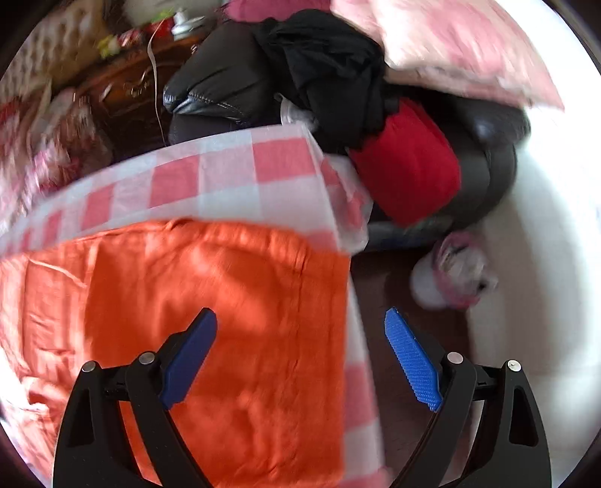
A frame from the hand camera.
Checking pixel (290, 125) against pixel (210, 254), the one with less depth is pixel (210, 254).
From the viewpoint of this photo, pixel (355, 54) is 27.1 centimeters away.
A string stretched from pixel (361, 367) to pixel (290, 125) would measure 23.2 centimeters.
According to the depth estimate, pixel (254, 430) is 11.4 centimeters from the camera.
